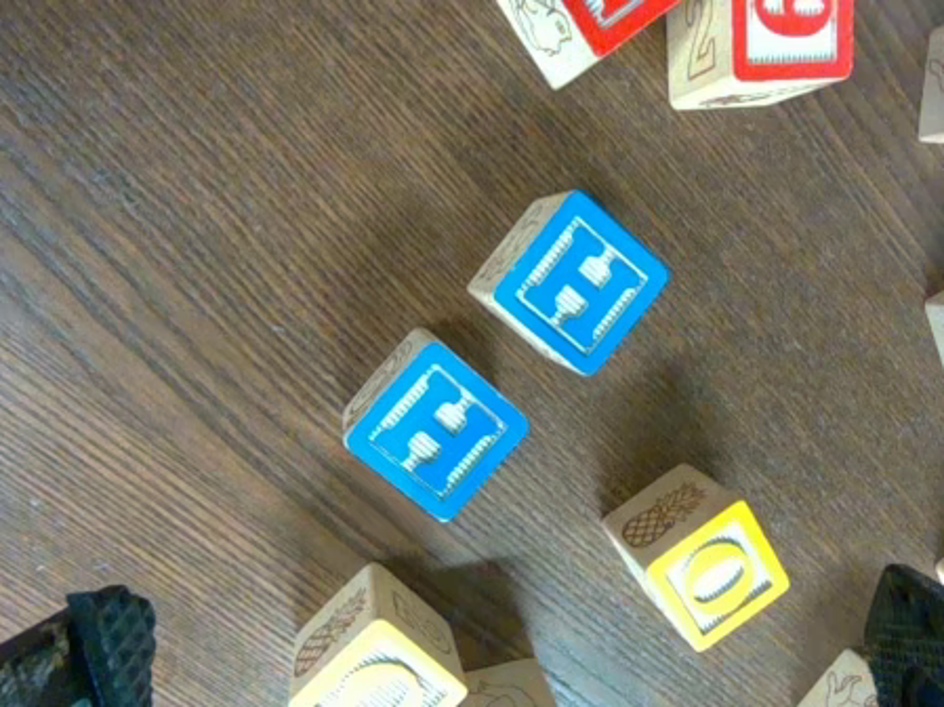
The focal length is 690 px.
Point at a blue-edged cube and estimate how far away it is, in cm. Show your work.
Location: (434, 428)
Endpoints: (385, 478), (476, 373)
Size in the image = √((476 − 385)² + (478 − 373)²) = 139 px
True size ≈ 3.0 cm
Distance from the camera = focal length × true size / size in the image = 690 × 3.0 / 139 = 14.9 cm
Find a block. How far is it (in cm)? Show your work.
Location: (568, 283)
Endpoints: (525, 337), (616, 223)
Size in the image = √((616 − 525)² + (337 − 223)²) = 146 px
True size ≈ 3.1 cm
Distance from the camera = focal length × true size / size in the image = 690 × 3.1 / 146 = 14.7 cm
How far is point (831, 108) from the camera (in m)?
0.18
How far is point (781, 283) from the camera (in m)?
0.19
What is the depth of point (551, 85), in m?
0.17
